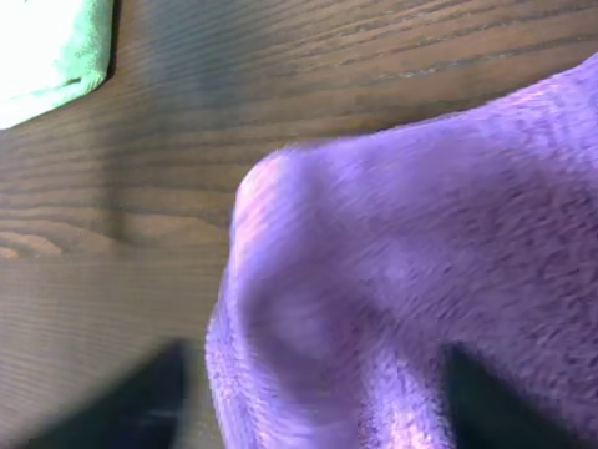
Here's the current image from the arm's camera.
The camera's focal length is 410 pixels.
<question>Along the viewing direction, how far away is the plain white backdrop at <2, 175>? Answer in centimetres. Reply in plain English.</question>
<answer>The camera can't see the plain white backdrop from here.</answer>
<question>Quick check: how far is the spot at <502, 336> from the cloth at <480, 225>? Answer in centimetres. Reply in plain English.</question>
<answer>~3.7 centimetres</answer>
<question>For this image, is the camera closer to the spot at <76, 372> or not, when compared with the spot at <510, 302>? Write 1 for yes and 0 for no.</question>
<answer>0</answer>
